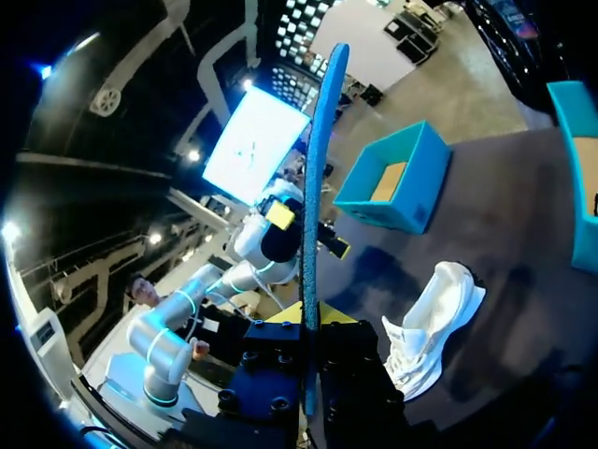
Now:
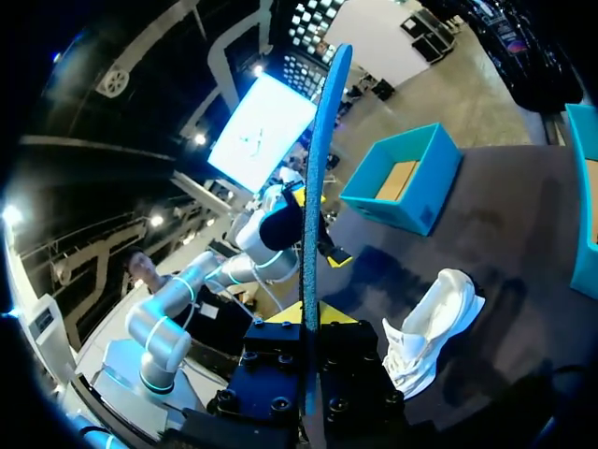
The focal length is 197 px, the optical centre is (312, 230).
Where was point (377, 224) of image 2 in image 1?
[371, 226]
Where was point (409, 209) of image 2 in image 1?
[402, 208]
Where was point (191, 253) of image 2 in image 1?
[191, 269]
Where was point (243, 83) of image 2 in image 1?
[233, 98]
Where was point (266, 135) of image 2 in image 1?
[259, 147]
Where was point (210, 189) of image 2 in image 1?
[207, 205]
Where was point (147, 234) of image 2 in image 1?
[146, 252]
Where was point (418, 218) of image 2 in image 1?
[411, 217]
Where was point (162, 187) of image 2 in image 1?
[159, 205]
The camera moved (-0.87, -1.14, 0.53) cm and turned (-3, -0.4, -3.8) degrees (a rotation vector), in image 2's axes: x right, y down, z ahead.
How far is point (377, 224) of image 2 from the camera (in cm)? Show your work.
In image 1: (371, 226)
Lens distortion: small
Without the rotation = (371, 226) rotated by (3, 0.4, 3.8) degrees = (373, 220)
Shift in x = 373 − 377 = -4 px, too small to triangulate
Estimated depth ≈ 69.4 cm
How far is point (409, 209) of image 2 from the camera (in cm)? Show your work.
In image 1: (402, 208)
Lens distortion: too large to triangulate
Estimated depth ≈ 42.3 cm
